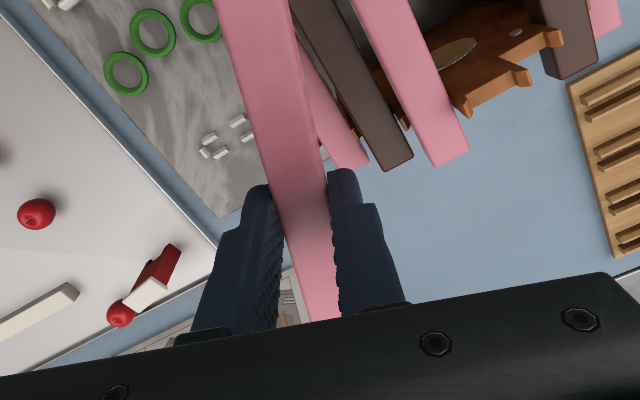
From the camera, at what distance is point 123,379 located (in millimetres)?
64

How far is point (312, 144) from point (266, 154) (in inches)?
0.61

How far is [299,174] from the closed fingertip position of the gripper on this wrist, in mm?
22

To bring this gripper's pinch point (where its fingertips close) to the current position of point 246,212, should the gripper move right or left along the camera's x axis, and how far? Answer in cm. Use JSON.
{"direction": "left", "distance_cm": 1.9}

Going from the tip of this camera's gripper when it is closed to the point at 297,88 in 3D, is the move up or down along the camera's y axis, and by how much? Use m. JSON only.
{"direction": "up", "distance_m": 0.034}

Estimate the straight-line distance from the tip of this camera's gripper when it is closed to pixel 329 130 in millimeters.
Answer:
86

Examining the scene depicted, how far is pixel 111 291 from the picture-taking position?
1.382 feet

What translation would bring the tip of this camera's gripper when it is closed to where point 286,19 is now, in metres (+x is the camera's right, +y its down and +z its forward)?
(-0.004, -0.050, -0.043)

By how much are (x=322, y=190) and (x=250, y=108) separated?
37 mm

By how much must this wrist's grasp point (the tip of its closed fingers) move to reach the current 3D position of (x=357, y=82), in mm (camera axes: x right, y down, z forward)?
(25, -58, 41)

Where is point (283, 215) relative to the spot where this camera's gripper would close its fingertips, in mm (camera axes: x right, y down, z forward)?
(-7, 6, -12)

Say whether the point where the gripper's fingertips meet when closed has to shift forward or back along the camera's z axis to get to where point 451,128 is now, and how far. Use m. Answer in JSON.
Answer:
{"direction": "forward", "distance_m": 0.032}

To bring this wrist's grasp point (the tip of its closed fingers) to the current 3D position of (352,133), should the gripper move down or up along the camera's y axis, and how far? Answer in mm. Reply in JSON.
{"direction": "up", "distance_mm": 36}

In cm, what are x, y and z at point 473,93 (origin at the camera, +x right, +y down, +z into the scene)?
(6.8, -4.7, 17.2)

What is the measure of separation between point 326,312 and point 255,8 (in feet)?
0.387

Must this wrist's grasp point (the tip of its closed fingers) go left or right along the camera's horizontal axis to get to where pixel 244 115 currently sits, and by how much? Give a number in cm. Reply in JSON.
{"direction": "left", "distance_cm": 5.5}

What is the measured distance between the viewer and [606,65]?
0.315 m

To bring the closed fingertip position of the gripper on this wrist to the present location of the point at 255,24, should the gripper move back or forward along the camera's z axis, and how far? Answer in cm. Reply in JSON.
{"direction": "back", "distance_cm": 4.3}

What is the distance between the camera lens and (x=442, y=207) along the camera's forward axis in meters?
0.385

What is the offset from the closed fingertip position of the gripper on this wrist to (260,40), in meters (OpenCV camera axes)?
(-0.011, -0.045, -0.041)
